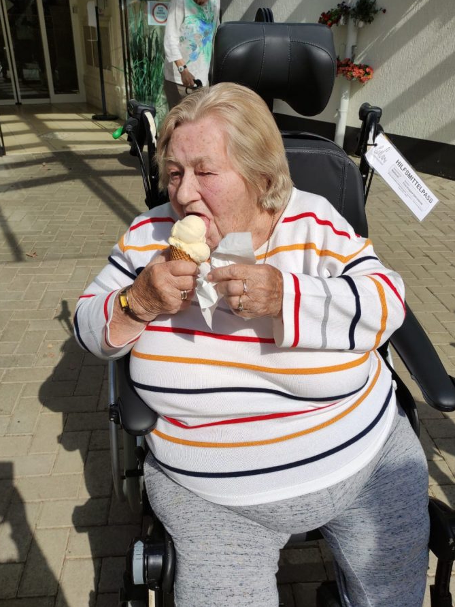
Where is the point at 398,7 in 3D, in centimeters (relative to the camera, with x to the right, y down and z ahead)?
(224, -387, 715)

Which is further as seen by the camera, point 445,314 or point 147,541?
point 445,314

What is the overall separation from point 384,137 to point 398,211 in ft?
13.2

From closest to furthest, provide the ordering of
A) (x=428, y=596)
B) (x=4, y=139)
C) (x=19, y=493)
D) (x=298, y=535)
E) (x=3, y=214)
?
(x=298, y=535), (x=428, y=596), (x=19, y=493), (x=3, y=214), (x=4, y=139)

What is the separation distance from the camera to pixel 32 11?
11.1 metres

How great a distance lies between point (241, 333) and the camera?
146 cm

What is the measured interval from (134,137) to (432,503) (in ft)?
6.03

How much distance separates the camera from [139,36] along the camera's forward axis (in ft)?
29.9

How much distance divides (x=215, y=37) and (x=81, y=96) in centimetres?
1104

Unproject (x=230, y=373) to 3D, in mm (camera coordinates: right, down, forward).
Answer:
(9, 193, 1466)

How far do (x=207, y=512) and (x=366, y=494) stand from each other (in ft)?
1.57

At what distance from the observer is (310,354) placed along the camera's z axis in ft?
4.71

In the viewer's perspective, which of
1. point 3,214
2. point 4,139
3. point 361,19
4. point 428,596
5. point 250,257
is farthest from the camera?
point 4,139

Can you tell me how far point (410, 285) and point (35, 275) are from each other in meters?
3.15

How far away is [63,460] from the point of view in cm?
261

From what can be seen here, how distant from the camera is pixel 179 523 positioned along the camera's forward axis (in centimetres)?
147

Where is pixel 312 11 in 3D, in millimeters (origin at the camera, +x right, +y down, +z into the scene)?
(1287, -4407, 8234)

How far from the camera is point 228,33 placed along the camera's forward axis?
225 centimetres

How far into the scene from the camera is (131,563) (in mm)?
1436

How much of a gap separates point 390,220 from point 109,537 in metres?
4.78

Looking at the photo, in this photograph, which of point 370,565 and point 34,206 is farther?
point 34,206

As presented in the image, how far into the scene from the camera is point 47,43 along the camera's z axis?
11471mm

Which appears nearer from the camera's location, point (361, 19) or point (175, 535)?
point (175, 535)
